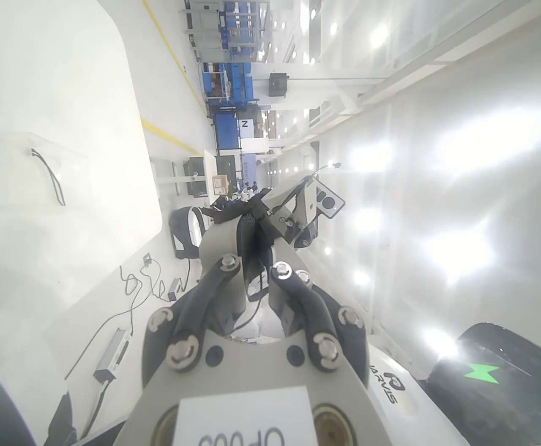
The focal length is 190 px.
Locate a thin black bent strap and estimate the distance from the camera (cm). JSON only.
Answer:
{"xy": [52, 173], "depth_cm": 30.6}

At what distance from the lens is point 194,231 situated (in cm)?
247.9

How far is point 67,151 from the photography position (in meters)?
0.34

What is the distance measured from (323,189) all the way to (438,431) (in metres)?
0.44

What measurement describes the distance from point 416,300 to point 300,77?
237.09 inches

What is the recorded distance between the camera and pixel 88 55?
16.02 inches

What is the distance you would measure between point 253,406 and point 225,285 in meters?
0.04

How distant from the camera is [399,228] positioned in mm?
4029

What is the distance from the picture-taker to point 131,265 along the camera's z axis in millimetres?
1549

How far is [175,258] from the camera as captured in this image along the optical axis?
7.977ft

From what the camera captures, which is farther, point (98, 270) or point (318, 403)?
point (98, 270)

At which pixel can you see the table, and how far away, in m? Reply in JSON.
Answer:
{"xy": [83, 105], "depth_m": 0.383}

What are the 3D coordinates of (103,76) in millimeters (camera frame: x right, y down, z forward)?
(-373, -347, 450)

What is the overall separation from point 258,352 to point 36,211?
15.69 inches

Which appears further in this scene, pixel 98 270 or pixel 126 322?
pixel 126 322

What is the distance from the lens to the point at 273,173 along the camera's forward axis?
24.290ft

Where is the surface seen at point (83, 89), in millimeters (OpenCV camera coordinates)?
(-361, -270, 386)

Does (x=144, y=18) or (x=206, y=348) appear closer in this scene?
(x=206, y=348)

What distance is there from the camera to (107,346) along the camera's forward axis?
4.016ft
